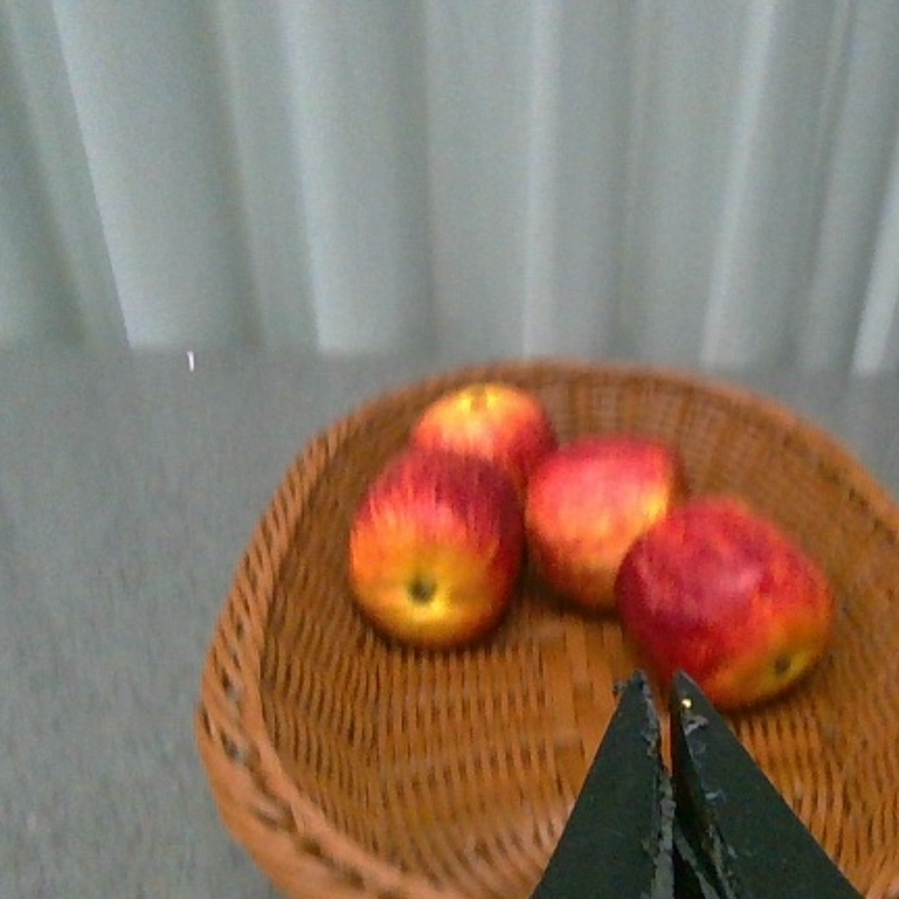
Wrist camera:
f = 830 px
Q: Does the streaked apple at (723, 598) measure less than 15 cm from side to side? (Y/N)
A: Y
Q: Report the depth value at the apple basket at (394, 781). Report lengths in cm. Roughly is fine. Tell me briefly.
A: About 26 cm.
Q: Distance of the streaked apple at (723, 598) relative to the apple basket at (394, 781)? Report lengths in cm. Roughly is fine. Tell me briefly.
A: That's roughly 12 cm.
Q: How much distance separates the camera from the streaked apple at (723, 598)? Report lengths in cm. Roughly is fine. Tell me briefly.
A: That's 27 cm.
